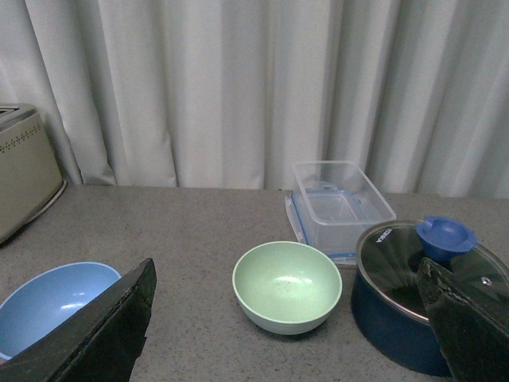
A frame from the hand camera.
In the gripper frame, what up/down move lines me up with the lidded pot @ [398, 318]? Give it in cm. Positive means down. 20.0
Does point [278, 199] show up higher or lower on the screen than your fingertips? higher
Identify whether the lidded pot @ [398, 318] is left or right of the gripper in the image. right
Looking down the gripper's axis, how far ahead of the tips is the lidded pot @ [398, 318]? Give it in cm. 13.9
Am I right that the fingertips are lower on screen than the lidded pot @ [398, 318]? no
